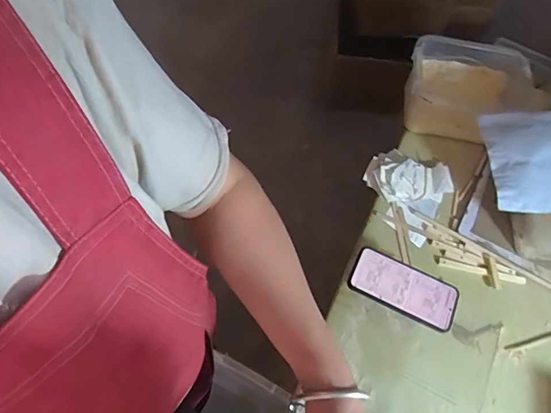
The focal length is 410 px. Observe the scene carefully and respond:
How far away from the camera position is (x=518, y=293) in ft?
2.500

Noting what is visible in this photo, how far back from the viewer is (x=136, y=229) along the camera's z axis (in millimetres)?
252

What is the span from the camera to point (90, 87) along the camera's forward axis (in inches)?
8.95

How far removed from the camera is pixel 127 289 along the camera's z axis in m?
0.248

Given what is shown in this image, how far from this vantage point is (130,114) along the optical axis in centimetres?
25.8

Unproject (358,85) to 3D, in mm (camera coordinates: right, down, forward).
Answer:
(406, -594, 2016)

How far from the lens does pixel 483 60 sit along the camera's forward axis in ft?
3.034

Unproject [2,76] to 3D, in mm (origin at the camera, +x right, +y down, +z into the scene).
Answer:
(-122, -58, 184)

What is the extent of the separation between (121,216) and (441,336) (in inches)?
25.41

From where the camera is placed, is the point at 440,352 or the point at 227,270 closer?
the point at 227,270

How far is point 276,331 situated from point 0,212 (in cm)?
26.6

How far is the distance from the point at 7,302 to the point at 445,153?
0.949 meters

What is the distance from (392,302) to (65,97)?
555 mm

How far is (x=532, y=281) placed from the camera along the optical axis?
76.8 cm

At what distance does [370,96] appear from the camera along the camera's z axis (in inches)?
78.57

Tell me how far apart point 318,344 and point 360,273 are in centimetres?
29.7

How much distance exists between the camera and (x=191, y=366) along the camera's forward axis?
308 mm

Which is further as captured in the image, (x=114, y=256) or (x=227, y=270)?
(x=227, y=270)

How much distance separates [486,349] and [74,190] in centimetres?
73.8

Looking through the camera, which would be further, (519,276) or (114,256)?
(519,276)

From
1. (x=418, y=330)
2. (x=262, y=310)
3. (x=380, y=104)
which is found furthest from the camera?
(x=380, y=104)

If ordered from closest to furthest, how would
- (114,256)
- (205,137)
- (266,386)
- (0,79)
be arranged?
(0,79)
(114,256)
(205,137)
(266,386)

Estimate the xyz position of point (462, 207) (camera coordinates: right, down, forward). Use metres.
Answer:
(0.384, 0.002, 0.843)
